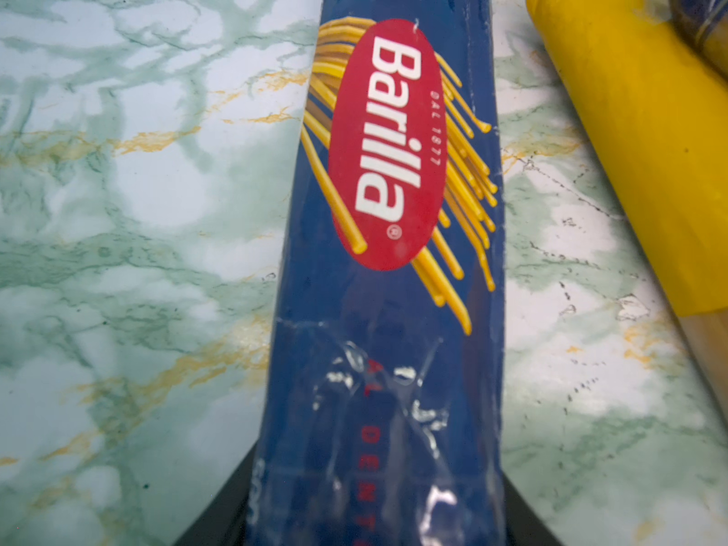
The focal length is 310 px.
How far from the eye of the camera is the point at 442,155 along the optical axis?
0.085 metres

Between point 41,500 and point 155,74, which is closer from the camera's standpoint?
point 41,500

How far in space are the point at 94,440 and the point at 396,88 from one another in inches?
5.66

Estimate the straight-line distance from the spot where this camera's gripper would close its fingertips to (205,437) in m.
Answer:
0.053

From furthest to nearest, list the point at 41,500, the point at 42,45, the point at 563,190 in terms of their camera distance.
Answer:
the point at 42,45 → the point at 563,190 → the point at 41,500

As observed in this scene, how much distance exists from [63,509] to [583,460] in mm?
165

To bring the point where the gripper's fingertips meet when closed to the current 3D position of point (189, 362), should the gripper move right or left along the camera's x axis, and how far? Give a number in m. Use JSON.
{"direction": "left", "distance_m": 0.062}

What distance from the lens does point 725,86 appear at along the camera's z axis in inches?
4.16

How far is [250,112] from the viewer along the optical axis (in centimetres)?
14.0

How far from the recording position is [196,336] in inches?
4.47

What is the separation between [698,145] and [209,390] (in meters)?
0.184

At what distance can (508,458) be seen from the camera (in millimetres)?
103

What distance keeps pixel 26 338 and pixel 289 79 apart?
0.472 ft

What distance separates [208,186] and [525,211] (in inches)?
5.30

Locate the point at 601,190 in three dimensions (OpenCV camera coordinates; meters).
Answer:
(0.102, -0.033, 0.128)

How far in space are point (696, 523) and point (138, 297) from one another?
0.654ft

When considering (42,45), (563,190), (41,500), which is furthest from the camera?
(42,45)

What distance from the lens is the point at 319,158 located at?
8.2 cm

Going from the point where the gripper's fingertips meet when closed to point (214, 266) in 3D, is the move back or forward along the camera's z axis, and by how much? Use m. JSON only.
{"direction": "forward", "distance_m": 0.023}

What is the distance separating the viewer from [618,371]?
0.359 feet

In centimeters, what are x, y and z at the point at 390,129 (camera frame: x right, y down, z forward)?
(0.8, -3.8, 8.4)

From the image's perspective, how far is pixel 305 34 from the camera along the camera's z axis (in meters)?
0.153

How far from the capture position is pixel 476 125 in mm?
93

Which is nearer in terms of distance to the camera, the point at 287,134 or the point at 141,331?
the point at 141,331

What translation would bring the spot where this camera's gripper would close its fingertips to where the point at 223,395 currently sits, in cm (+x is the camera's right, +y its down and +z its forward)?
(-4.8, -0.6, 1.1)

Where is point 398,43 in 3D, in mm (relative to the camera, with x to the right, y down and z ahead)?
(11, -70, 95)

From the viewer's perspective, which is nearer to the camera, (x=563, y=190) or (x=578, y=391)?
(x=578, y=391)
